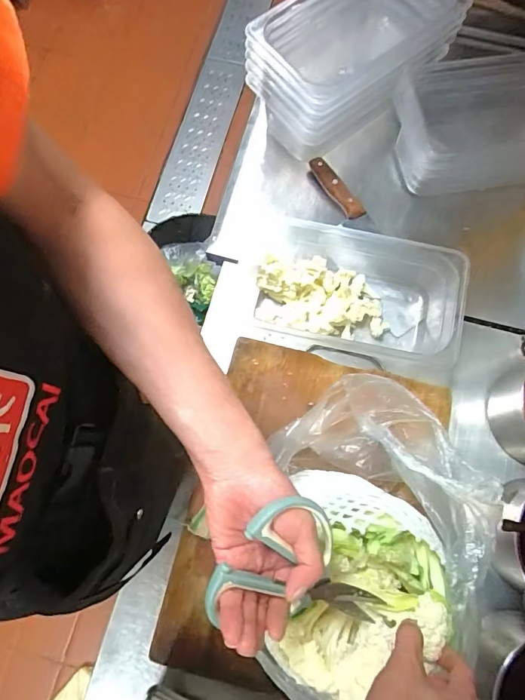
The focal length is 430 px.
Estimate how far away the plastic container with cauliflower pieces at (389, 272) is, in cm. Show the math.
Edge pixels: (250, 264), (464, 309)
Actual span ~ 32.9 cm
Span in pixels = sqrt((464 - 250)**2 + (309 - 264)**2) = 219 px
Distance = focal length * actual span / span in pixels = 430 * 32.9 / 219 = 64.6 cm
